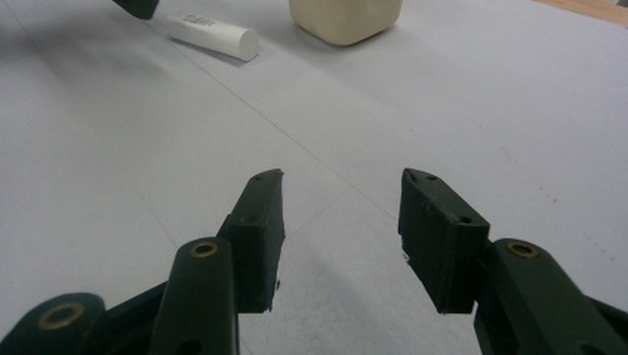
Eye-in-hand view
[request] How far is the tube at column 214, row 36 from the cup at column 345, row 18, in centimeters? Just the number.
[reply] 10.7
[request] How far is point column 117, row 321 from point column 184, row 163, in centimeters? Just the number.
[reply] 14.8
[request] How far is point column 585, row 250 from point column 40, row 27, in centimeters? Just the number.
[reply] 47.4
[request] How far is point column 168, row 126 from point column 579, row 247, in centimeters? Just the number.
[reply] 24.8
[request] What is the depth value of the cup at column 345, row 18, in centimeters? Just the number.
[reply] 24.6
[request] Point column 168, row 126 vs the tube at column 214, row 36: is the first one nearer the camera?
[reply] Yes
